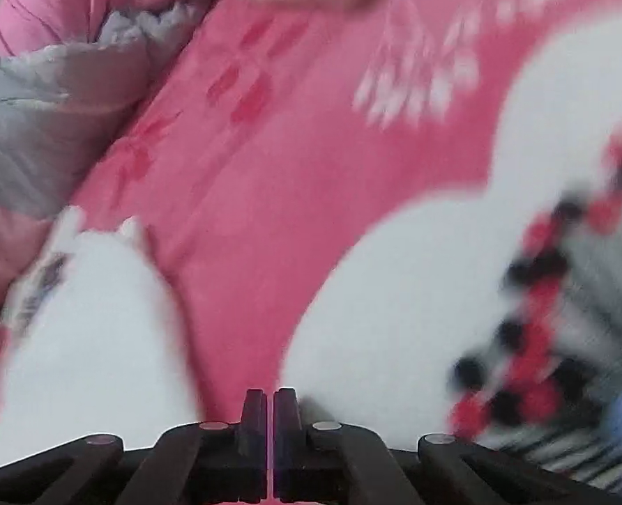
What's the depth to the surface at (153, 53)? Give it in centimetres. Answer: 61.5
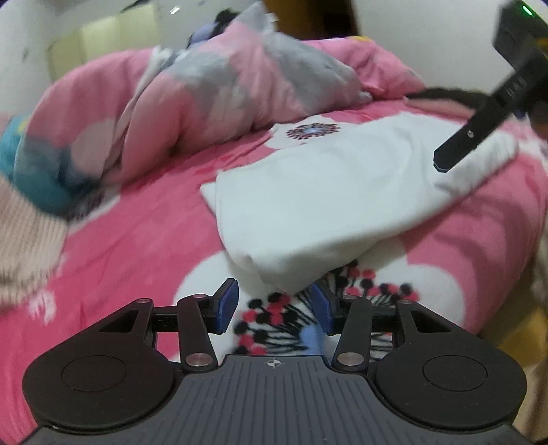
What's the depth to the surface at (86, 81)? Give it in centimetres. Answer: 32.8
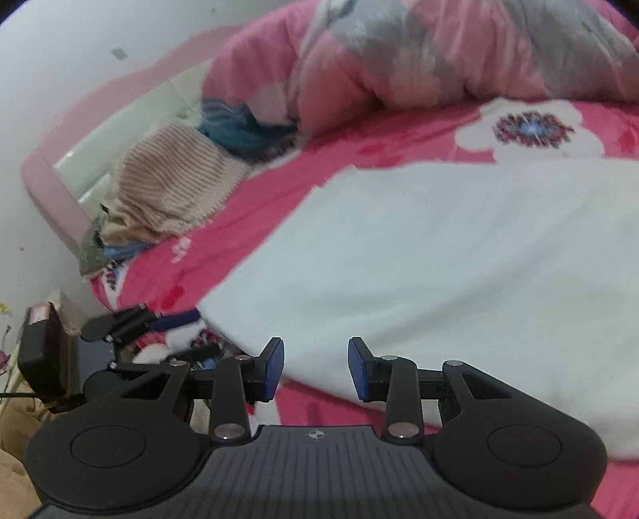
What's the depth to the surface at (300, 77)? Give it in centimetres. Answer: 46.3
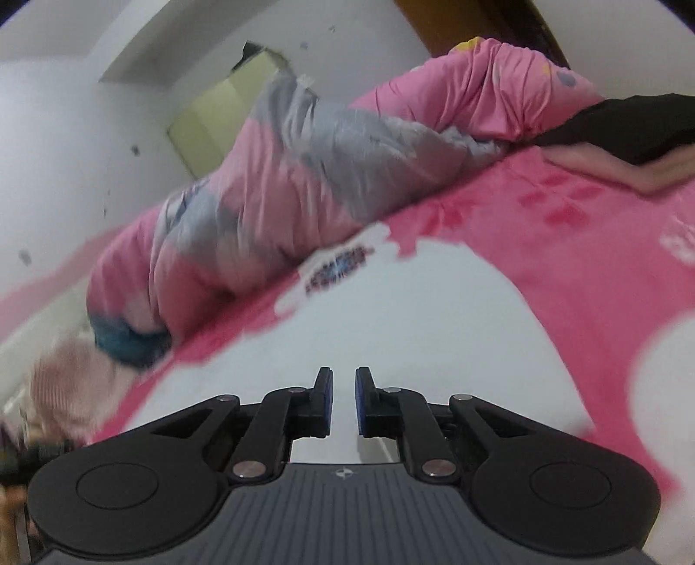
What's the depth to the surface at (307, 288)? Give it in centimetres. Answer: 53.9
